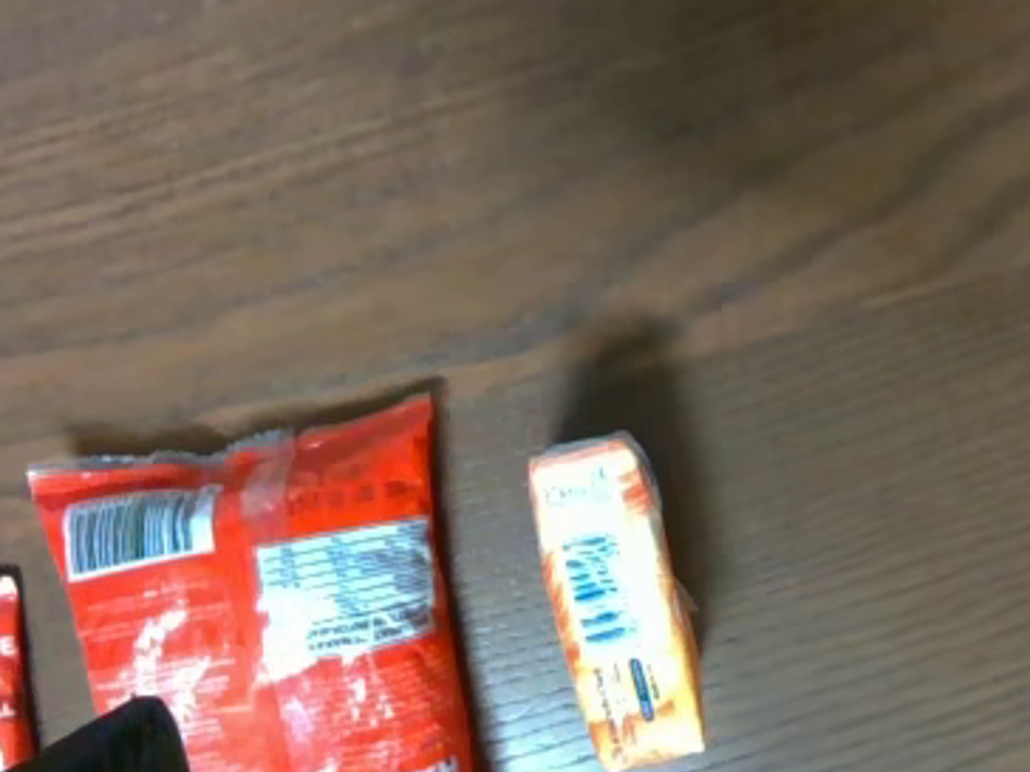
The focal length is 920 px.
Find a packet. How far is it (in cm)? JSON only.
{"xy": [609, 581], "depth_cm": 20.8}
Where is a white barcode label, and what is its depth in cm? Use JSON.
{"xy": [131, 530], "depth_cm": 23.5}
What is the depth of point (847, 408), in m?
0.258
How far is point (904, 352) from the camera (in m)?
0.257
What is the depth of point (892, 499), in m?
0.257
